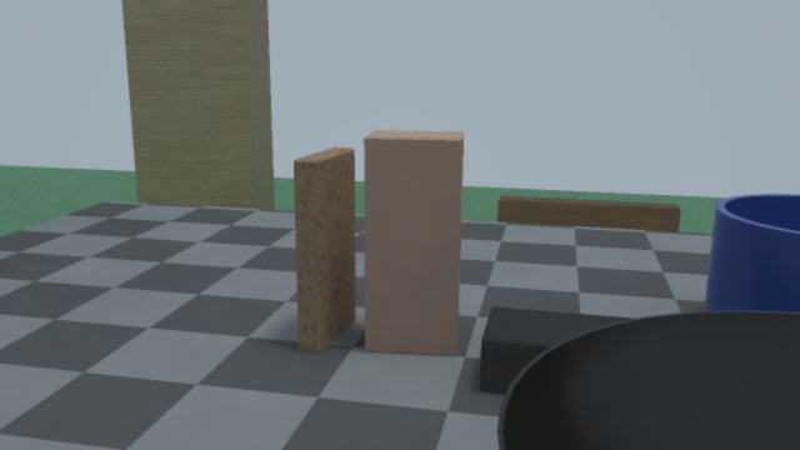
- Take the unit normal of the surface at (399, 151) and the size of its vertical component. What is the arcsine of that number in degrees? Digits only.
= 0
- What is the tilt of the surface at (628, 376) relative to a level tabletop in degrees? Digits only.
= 60
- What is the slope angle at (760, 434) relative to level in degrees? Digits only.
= 51
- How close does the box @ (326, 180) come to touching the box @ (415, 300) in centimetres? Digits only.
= 1.0
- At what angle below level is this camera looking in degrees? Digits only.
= 14
